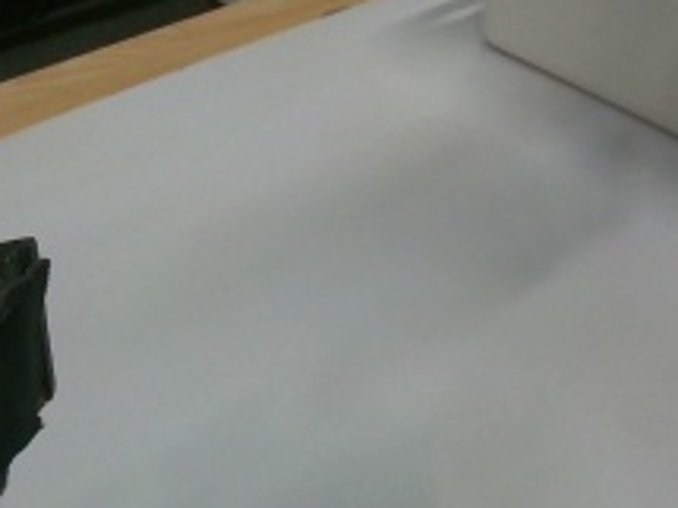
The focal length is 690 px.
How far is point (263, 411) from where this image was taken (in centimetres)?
25.5

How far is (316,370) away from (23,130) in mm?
239

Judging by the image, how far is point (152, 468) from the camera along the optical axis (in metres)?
0.239

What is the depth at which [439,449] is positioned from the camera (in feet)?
0.801

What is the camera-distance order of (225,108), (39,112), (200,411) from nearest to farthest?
1. (200,411)
2. (225,108)
3. (39,112)

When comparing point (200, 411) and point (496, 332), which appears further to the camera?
point (496, 332)

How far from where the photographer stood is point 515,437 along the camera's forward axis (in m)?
0.248

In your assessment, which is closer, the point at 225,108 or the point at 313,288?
the point at 313,288

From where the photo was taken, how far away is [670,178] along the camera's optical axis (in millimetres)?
350

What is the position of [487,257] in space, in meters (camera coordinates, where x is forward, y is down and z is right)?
(0.311, 0.001, 0.067)

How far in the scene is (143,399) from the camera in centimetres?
25.9

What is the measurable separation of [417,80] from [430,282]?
0.168 metres

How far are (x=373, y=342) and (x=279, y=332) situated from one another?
3.9 cm

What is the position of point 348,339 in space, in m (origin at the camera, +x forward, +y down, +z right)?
(0.279, 0.034, 0.004)

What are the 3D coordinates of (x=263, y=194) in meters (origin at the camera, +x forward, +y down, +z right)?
(0.343, -0.030, -0.038)

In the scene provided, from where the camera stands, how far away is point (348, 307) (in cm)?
29.1

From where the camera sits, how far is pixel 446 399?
0.259m

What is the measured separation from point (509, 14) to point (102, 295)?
288 millimetres

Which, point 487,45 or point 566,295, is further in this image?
point 487,45

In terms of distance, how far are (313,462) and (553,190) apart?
187mm

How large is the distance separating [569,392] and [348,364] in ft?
0.276

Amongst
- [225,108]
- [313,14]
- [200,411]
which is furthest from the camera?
[313,14]

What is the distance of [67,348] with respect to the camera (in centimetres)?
27.6
